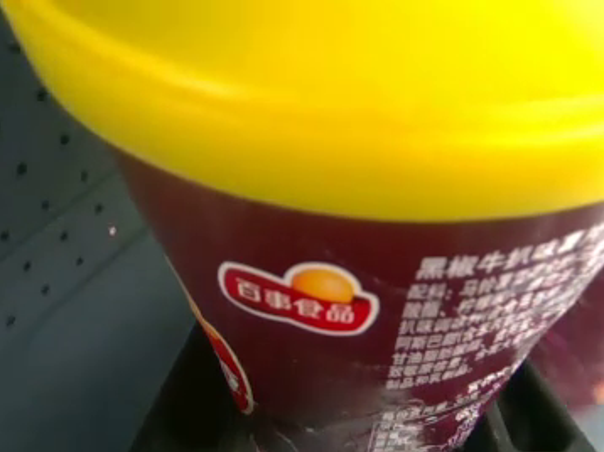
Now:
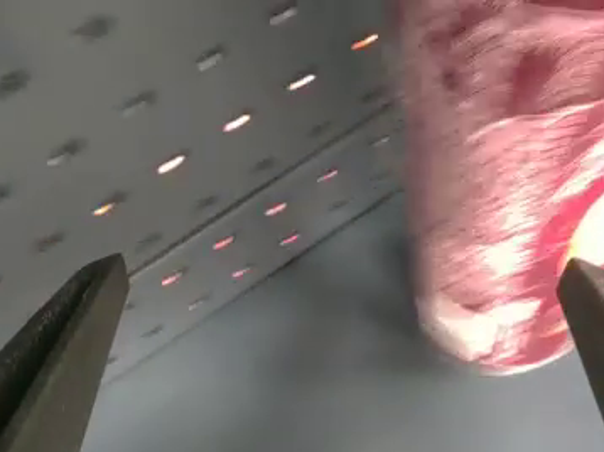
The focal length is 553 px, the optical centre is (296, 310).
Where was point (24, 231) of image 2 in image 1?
out of view
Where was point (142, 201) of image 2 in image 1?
out of view
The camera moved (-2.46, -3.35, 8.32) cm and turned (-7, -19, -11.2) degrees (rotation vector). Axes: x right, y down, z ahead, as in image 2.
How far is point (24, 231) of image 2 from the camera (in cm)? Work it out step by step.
In image 1: out of view, so can't triangulate
Depth by eye ≈ 16.9 cm
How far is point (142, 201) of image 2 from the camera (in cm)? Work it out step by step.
In image 1: out of view, so can't triangulate
Depth by eye ≈ 18.6 cm
